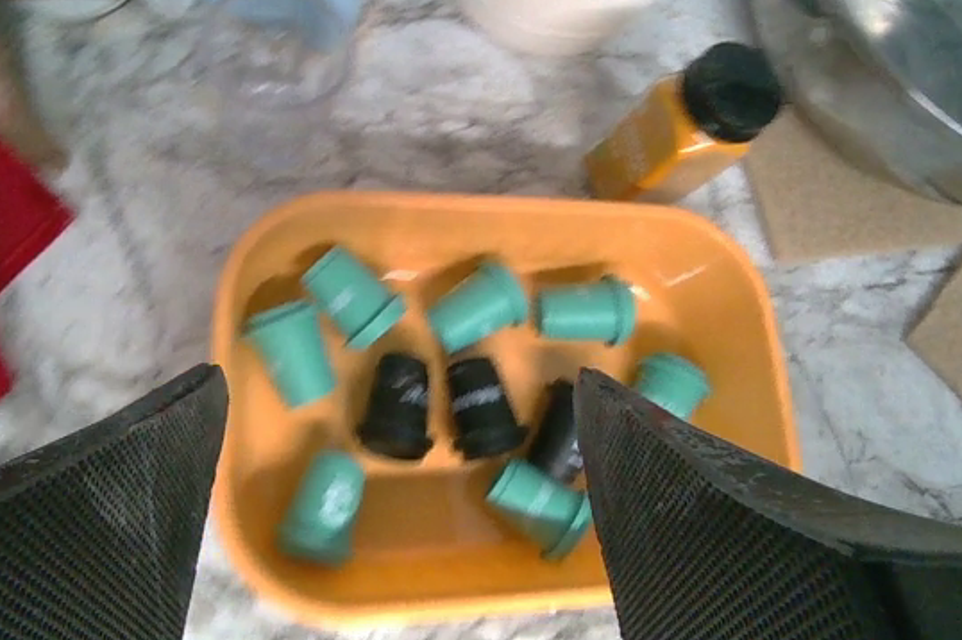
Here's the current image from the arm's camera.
Which word, right or left, makes 'the small yellow bottle @ (x=694, y=126) is not to the ___ of the gripper' false from the camera's view?
Right.
Leave the rightmost of the two items and take the other. Which one gets taken, the black coffee capsule @ (x=483, y=415) or the small yellow bottle @ (x=694, y=126)?
The black coffee capsule.
If the gripper moved left, as seen from its wrist camera, would that carry it toward the black coffee capsule @ (x=483, y=415)?
No.
